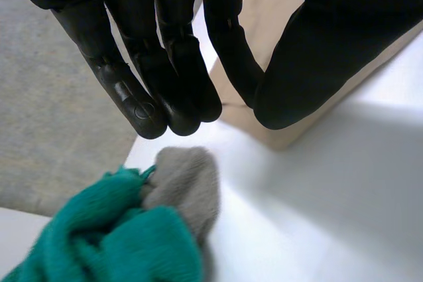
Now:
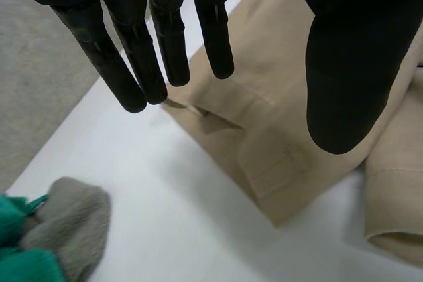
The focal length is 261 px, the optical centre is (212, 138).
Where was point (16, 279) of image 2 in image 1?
[150, 230]
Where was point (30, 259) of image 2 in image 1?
[157, 213]
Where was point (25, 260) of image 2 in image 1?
[153, 214]
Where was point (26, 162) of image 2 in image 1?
[130, 144]
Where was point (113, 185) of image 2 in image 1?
[215, 144]
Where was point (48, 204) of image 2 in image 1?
[158, 171]
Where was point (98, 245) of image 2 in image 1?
[213, 200]
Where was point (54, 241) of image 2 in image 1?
[171, 200]
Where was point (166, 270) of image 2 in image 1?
[294, 215]
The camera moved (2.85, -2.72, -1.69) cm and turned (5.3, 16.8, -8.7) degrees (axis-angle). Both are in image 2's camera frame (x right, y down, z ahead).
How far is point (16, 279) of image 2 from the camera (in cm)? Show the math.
Match in image 1: (150, 230)
Lens distortion: small
Corrected for the turn = (150, 230) rotated by (-5.3, -16.8, 8.7) degrees = (37, 254)
Parallax in y = 254 - 279 = -25 px
Pixels from centre = 254 - 138 = 116 px
Depth = (focal length * move down - pixels from centre * move ahead) / parallax = (261 * (-2.72) - 116 * (-1.69)) / (-25) = (-709.92 - (-196.04)) / (-25) = -513.88 / (-25) = 20.6 cm
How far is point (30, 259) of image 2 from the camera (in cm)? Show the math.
Match in image 1: (157, 213)
Lens distortion: small
Corrected for the turn = (157, 213) rotated by (-5.3, -16.8, 8.7) degrees = (51, 234)
Parallax in y = 234 - 259 = -25 px
Pixels from centre = 234 - 138 = 96 px
Depth = (focal length * move down - pixels from centre * move ahead) / parallax = (261 * (-2.72) - 96 * (-1.69)) / (-25) = (-709.92 - (-162.24)) / (-25) = -547.68 / (-25) = 21.9 cm
